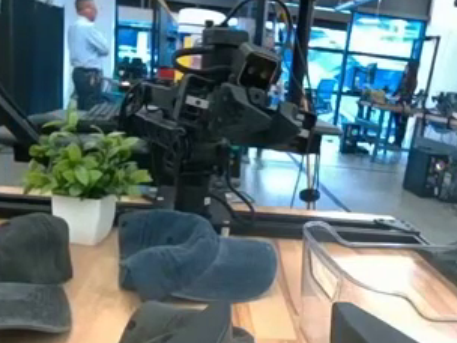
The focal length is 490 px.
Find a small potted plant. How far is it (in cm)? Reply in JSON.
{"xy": [83, 170], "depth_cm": 58.5}
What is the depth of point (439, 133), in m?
4.400
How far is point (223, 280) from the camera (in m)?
0.547
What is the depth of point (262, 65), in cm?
59.0
